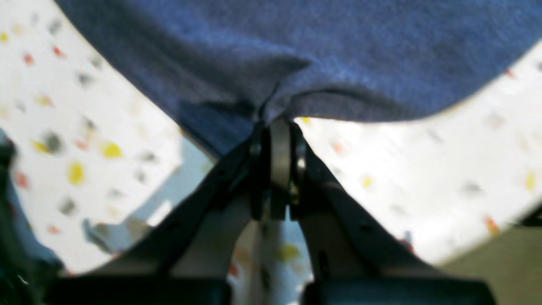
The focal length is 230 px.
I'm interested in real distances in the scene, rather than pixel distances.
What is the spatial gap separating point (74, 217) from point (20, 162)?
38 millimetres

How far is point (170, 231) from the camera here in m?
0.061

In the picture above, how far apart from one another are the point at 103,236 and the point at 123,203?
0.89 inches

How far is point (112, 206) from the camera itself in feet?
0.389

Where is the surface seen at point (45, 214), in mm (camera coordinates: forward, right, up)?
(121, -123, -32)

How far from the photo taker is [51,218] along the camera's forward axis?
0.398ft

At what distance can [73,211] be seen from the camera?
0.393 feet

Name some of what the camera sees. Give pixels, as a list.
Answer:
- shirt (339,51)

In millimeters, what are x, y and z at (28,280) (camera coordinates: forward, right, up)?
(127, -141, -71)

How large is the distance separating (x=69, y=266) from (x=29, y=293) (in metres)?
0.031

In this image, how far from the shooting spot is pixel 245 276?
0.120 metres

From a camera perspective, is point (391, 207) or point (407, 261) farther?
point (391, 207)

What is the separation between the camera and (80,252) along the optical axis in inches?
4.87

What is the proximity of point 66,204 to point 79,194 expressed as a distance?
1.1 cm

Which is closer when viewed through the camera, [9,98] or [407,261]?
[407,261]

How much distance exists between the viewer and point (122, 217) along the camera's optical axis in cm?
11.9

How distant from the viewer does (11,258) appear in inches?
5.01
